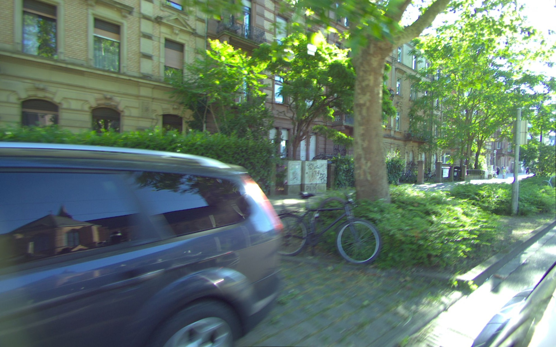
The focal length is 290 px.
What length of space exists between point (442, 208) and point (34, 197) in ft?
17.7

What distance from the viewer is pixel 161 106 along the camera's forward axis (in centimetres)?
1466

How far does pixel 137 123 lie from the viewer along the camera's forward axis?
1395 cm

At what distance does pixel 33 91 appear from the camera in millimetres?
11409

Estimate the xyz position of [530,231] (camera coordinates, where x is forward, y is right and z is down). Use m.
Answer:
(6.29, 5.61, 1.30)

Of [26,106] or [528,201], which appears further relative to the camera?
[26,106]

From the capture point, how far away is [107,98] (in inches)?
514

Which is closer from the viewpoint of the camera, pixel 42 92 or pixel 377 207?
pixel 377 207

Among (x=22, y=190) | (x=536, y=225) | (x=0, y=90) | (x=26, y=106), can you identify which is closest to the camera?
(x=22, y=190)

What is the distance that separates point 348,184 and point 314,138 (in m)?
17.0

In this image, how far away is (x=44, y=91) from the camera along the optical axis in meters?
11.7

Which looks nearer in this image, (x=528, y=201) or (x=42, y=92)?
(x=528, y=201)

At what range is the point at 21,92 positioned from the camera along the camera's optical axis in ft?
36.5

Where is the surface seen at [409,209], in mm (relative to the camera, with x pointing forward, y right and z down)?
(5252, 2463, 687)

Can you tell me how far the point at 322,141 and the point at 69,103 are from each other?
16.6 m

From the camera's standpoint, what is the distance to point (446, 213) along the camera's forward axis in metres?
4.65

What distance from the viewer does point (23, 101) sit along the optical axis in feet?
37.5

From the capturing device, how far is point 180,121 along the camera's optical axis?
15.6m

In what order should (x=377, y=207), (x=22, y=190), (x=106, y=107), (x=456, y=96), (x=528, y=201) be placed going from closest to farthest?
1. (x=22, y=190)
2. (x=377, y=207)
3. (x=528, y=201)
4. (x=106, y=107)
5. (x=456, y=96)

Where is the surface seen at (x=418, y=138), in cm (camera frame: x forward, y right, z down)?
(3289, 1653, -355)

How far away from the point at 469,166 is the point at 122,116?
32797 mm

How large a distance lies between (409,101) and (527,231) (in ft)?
98.7

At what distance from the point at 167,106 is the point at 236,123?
16.8 ft
